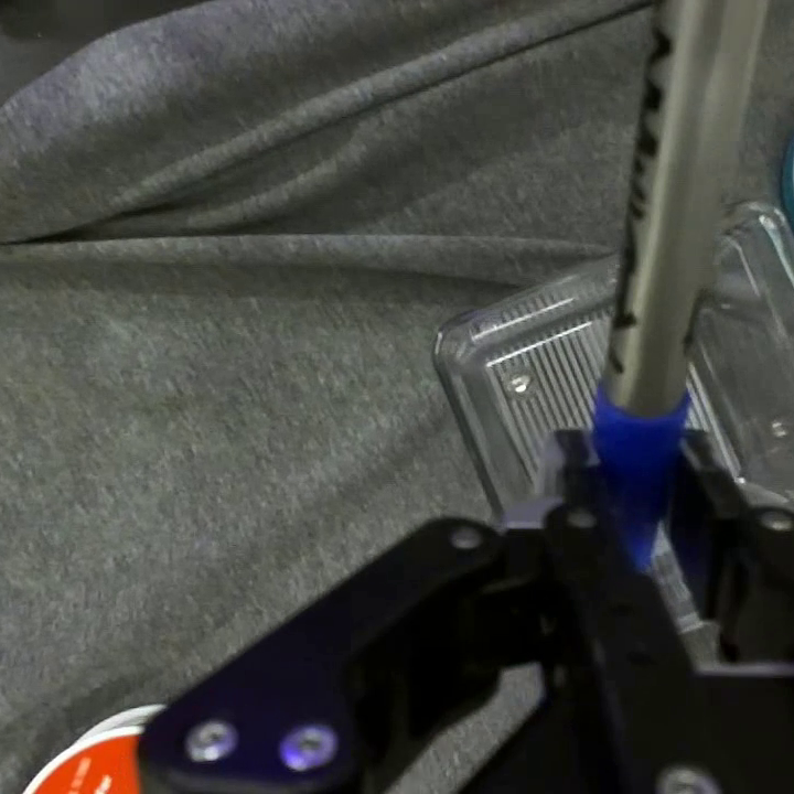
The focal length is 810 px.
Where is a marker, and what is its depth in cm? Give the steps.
Location: (685, 210)
Edge pixels: (622, 267), (710, 284)
Apparent size = sqrt((710 - 622)**2 + (284 - 267)**2) = 90 px
Real size ~ 1.5 cm
Distance = focal length * real size / apparent size = 810 * 1.5 / 90 = 13.5 cm
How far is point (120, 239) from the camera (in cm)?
30.2
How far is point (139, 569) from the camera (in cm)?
30.9
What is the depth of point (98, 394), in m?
0.306
